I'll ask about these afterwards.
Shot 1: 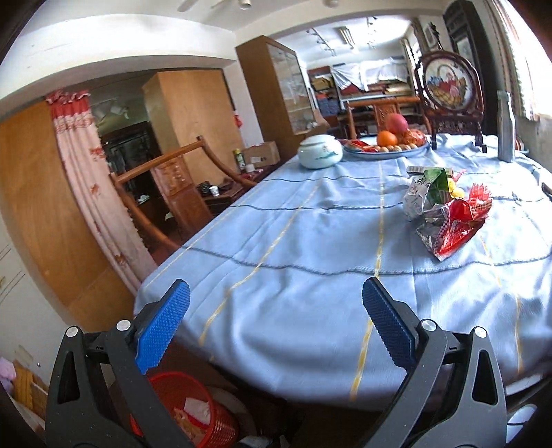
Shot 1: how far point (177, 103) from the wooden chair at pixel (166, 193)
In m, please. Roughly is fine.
1.5 m
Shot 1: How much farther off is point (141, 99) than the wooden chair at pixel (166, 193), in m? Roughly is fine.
1.5 m
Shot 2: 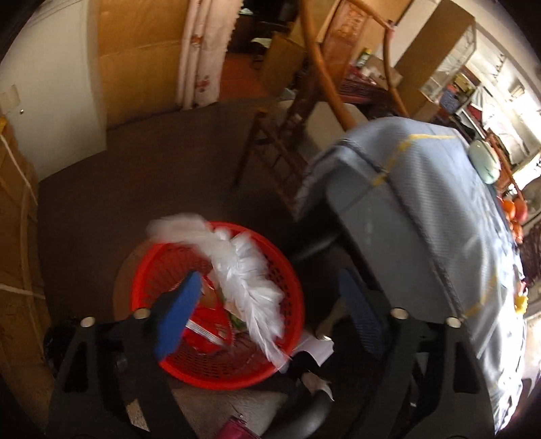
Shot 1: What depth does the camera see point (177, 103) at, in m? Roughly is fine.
1.7 m
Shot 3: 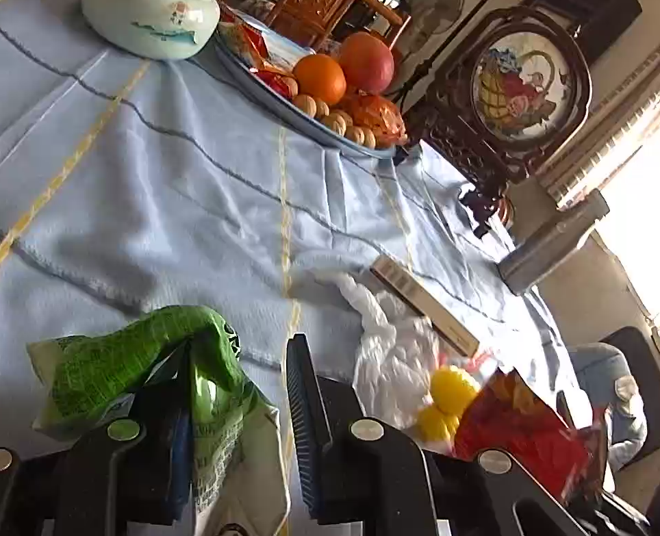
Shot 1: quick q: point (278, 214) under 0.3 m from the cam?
No
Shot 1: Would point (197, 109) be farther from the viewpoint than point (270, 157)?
No
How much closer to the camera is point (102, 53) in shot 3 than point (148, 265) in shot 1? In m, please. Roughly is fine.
1.2 m
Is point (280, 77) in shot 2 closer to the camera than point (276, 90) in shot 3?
No
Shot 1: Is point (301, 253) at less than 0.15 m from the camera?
No
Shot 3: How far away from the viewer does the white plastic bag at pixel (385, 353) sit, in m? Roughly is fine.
0.3 m
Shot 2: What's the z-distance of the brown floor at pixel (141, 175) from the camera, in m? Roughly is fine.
0.9 m
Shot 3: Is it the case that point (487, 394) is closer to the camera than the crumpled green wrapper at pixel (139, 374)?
No
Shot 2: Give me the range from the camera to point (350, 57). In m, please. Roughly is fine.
0.6 m
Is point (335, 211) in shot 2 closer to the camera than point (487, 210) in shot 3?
Yes
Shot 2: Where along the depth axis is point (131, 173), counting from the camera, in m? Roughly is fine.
0.8 m
